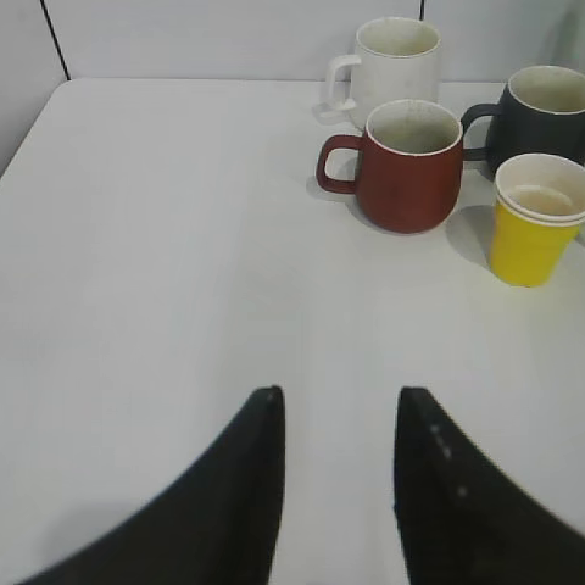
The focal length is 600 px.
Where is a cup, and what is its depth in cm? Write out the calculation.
Position in the image: (405, 188)
Edges: (363, 213), (437, 104)
Apparent size = √((437 − 363)² + (213 − 104)²) = 132 px
Actual size ≈ 10.8 cm
Distance from the camera = focal length × actual size ÷ apparent size = 600 × 10.8 ÷ 132 = 49.1 cm
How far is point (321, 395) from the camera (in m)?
0.396
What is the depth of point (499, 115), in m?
0.521
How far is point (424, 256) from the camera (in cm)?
48.7
